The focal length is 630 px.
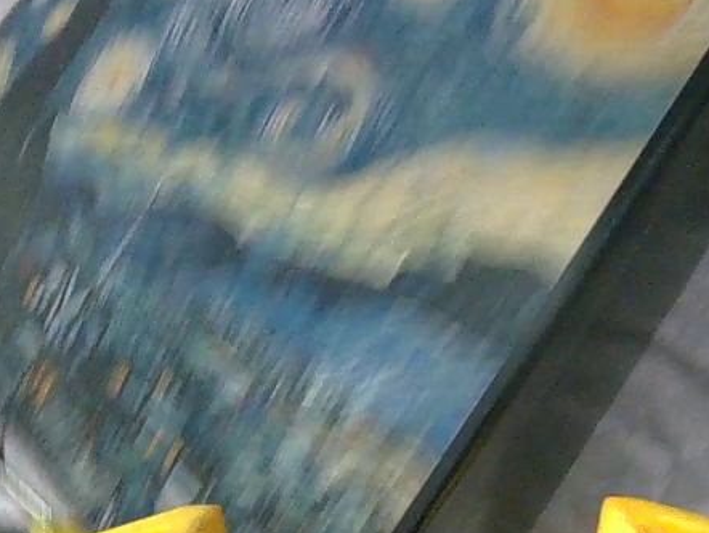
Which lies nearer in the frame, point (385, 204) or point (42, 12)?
point (385, 204)

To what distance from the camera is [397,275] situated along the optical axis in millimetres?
123

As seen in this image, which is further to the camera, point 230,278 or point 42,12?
point 42,12

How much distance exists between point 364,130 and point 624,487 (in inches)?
4.58

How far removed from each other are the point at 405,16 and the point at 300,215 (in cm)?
5.5

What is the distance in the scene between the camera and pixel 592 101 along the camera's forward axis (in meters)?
0.12

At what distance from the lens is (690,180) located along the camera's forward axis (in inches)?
7.46

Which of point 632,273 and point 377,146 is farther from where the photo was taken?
point 632,273

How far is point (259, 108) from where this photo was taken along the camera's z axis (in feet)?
0.53

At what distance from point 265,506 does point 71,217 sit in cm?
10.5

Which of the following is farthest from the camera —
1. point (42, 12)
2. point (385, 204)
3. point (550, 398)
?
point (42, 12)

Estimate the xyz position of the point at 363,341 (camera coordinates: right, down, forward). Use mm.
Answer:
(2, 14, 119)

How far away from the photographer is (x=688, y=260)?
0.589 feet

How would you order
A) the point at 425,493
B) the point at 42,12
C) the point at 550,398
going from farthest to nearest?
1. the point at 42,12
2. the point at 550,398
3. the point at 425,493

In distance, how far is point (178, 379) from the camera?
0.14m

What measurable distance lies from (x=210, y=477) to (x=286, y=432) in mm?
18

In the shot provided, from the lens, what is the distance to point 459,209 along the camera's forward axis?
0.12 meters

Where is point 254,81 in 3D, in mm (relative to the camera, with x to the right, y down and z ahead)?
(-26, -48, 166)

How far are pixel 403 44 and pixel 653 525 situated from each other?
0.12 metres

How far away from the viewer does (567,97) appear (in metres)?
0.12

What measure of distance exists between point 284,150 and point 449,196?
0.05 meters

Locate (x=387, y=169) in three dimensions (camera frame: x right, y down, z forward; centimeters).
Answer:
(0.7, -2.1, 13.4)

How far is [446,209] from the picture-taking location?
0.403 feet
